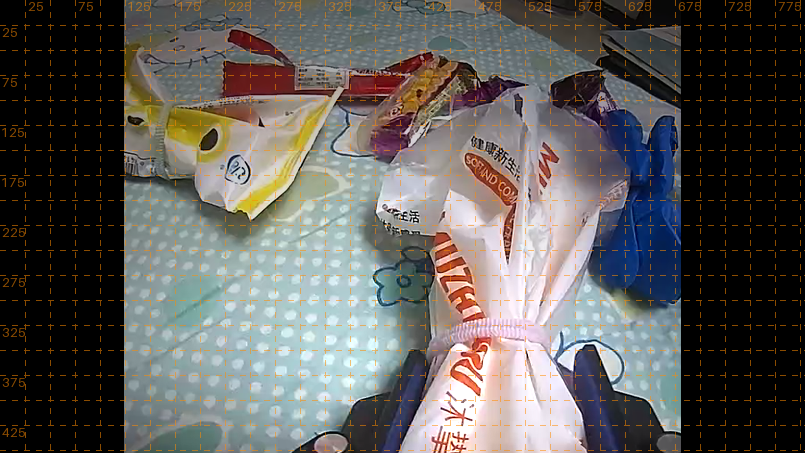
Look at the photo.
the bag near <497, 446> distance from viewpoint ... 7.3 centimetres
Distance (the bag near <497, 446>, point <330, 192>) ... 11.8 centimetres
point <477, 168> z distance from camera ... 11.5 centimetres
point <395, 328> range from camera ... 13.0 centimetres
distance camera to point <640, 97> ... 26.4 centimetres
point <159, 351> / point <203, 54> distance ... 19.3 centimetres
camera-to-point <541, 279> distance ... 10.2 centimetres
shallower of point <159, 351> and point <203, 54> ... Point <159, 351>
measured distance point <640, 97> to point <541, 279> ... 23.3 centimetres
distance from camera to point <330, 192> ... 16.8 centimetres
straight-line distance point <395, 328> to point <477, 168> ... 5.4 centimetres
